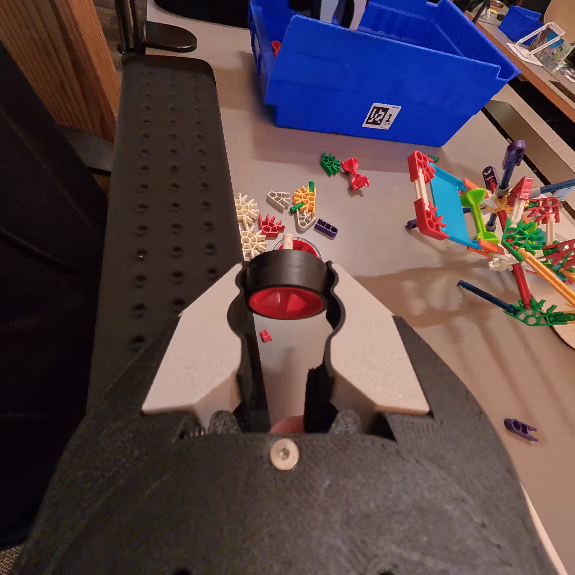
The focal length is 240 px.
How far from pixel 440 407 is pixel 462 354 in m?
0.197

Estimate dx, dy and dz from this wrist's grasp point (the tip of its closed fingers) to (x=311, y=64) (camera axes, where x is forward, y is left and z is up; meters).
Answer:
(0.092, -0.024, 0.211)

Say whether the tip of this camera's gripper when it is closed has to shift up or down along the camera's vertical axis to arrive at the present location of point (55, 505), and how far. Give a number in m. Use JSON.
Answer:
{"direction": "down", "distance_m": 0.056}

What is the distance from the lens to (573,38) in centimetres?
130.5

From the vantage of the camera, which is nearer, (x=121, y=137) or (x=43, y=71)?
(x=121, y=137)

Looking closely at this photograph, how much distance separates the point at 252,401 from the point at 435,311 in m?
0.191

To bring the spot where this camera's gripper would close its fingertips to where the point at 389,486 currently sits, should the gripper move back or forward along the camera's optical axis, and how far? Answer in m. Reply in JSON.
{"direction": "back", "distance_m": 0.107}

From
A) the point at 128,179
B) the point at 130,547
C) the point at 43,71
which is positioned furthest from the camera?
the point at 43,71

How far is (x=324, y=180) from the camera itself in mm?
281

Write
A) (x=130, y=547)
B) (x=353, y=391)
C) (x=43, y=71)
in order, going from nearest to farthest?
(x=130, y=547) → (x=353, y=391) → (x=43, y=71)

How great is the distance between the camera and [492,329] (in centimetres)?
23.7

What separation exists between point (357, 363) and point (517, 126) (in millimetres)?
674

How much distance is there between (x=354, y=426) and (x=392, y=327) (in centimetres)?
4.2

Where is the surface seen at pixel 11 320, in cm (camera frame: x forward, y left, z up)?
(14.0, 16.0, -1.9)

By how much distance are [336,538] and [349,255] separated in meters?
0.221

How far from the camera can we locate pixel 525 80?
1.486m

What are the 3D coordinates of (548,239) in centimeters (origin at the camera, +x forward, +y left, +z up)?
(22.1, -24.0, 4.4)

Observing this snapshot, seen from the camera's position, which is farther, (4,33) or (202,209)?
(4,33)

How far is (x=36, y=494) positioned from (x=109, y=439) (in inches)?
9.76

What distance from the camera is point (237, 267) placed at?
4.86 inches

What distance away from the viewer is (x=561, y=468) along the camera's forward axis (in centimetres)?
19.0

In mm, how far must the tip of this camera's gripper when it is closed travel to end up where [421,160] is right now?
122

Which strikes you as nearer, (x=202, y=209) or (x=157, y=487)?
(x=157, y=487)

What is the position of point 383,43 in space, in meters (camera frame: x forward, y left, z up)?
(0.235, -0.093, 0.237)

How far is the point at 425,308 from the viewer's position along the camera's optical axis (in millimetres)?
231

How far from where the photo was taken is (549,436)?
0.655 feet

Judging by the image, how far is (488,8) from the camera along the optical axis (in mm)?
1550
